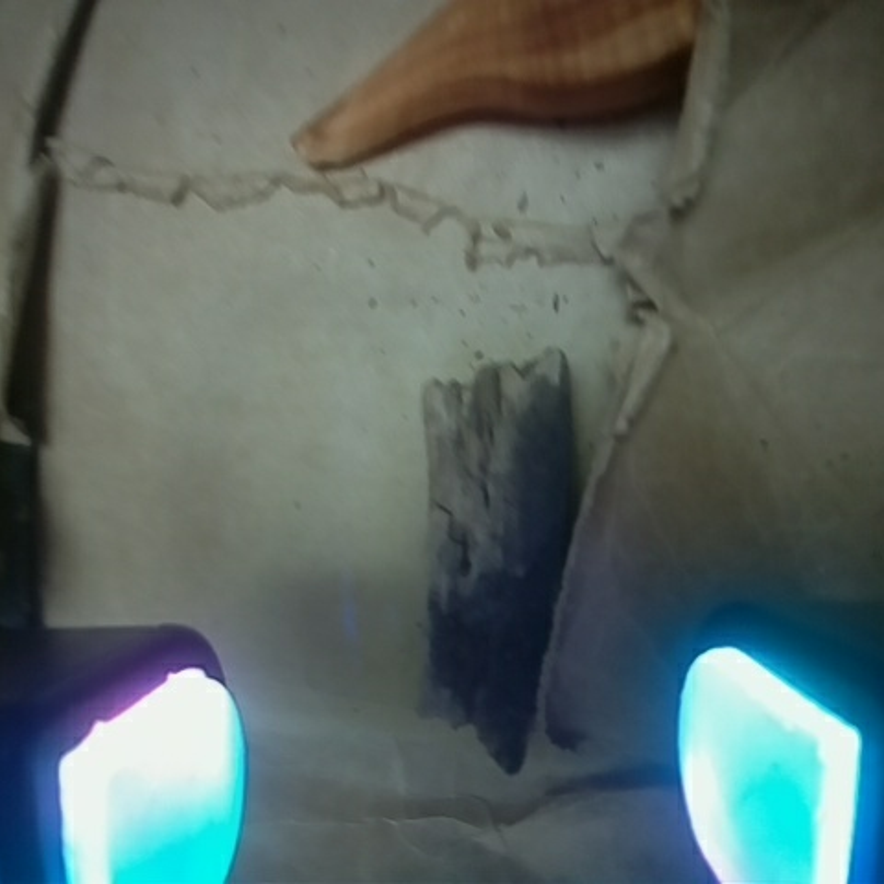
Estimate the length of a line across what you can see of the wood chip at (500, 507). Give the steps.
Physical span ~ 7.3 cm
Endpoints: (498, 364), (505, 773)
Span in the image = sqrt((505 - 498)**2 + (773 - 364)**2) = 409 px
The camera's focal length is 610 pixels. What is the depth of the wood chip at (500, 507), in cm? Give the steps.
Distance from the camera = focal length * physical span / span in the image = 610 * 7.3 / 409 = 10.9 cm
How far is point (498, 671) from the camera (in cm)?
10.4
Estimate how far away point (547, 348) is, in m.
0.100
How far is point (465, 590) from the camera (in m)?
0.103
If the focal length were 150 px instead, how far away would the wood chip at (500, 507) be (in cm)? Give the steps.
Distance from the camera = focal length * physical span / span in the image = 150 * 7.3 / 409 = 2.7 cm
